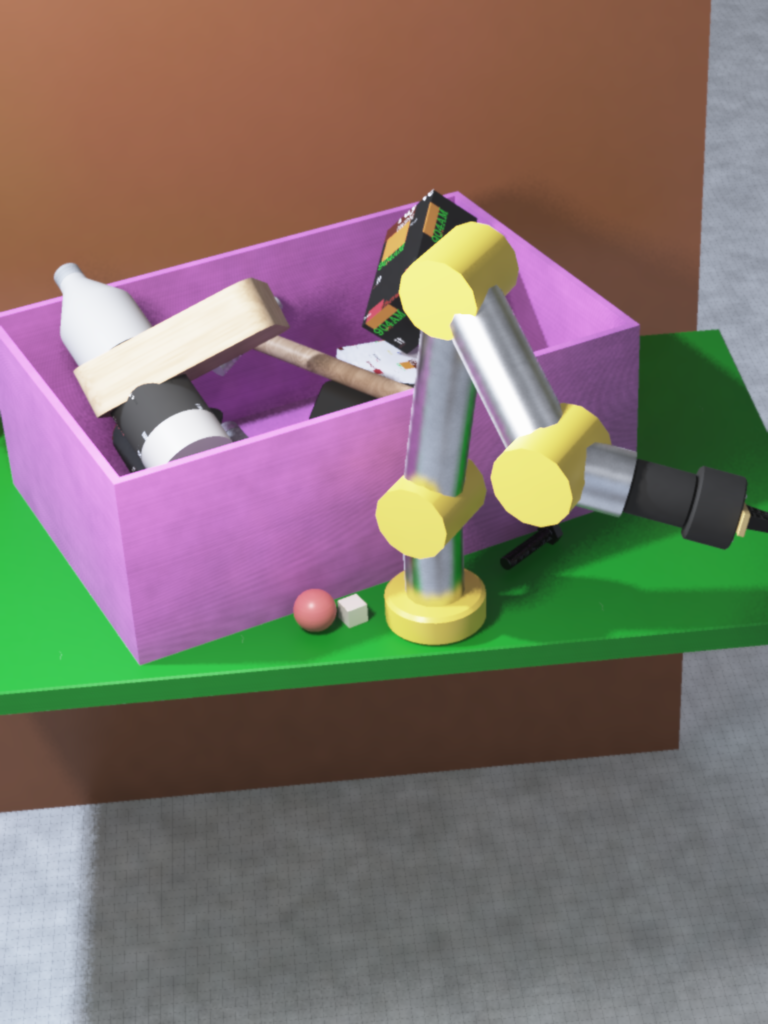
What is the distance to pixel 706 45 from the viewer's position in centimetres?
257.9

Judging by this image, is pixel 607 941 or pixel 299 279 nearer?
pixel 299 279

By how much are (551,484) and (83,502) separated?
0.548 m

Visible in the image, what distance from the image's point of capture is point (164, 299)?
2.351m

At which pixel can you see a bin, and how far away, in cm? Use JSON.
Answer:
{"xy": [185, 344], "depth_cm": 206.6}

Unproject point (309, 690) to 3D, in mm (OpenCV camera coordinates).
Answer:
(-113, 270, 3090)

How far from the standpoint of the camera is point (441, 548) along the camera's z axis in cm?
201.7

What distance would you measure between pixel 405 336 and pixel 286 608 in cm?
36.8

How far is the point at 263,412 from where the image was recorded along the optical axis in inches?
98.02

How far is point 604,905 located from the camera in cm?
294.2

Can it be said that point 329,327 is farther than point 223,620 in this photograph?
Yes

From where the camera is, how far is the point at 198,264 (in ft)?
7.709

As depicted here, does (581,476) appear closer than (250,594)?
Yes

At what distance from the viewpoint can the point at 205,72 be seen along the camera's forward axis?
254.1 cm

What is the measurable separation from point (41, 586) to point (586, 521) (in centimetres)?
60.2

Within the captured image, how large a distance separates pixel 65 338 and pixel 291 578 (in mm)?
349

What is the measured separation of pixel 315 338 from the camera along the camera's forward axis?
8.123 ft

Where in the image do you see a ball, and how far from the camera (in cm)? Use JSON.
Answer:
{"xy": [314, 610], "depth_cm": 209.1}

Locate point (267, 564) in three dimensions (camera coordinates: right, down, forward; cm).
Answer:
(-12.0, 5.4, 210.0)
